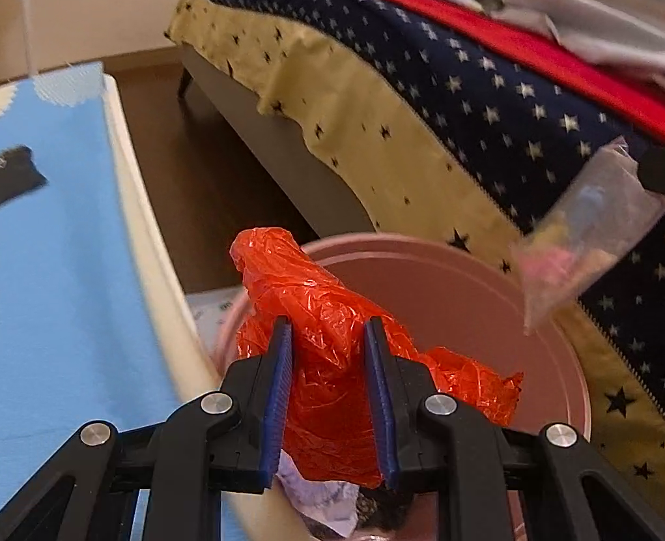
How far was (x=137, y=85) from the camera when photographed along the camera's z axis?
46.76 inches

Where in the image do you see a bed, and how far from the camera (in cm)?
(460, 89), 27.0 cm

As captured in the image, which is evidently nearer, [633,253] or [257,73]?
[633,253]

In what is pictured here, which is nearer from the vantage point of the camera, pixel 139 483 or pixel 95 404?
pixel 139 483

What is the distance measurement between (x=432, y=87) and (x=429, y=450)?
0.985ft

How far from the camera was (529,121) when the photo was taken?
0.237 meters

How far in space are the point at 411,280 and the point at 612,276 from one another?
0.166 metres

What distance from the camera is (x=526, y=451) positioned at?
0.070 m

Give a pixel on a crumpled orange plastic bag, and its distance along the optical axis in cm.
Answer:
(330, 317), 12.4 cm

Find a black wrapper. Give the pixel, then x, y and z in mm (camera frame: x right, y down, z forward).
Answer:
[4, 180], at (-279, -67, 250)

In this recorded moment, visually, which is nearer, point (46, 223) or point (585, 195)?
point (585, 195)

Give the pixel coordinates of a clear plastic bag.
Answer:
[583,232]

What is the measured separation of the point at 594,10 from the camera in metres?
0.246

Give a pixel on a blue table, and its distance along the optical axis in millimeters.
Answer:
(25, 297), 186 millimeters

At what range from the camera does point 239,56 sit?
64.2 centimetres

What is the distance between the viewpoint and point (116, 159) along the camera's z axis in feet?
0.914

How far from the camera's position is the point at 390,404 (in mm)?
84

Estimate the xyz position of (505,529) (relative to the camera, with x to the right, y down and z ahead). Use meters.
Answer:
(0.026, 0.041, 0.048)

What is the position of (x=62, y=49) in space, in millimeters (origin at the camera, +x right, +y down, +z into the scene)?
(-1010, -788, 1071)

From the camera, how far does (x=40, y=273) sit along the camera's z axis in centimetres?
20.0

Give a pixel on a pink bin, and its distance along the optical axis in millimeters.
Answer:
(545,317), 179 millimeters

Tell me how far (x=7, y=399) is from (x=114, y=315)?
7.7 cm

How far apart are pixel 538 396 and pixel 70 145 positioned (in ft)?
1.477
